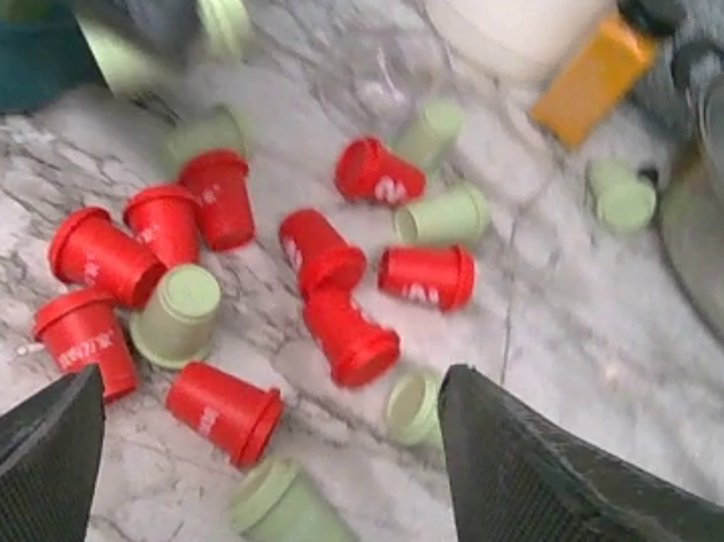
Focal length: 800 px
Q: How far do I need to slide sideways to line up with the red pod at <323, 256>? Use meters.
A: right 0.024
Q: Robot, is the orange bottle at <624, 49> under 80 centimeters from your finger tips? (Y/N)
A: Y.
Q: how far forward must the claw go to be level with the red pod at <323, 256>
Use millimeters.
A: 171
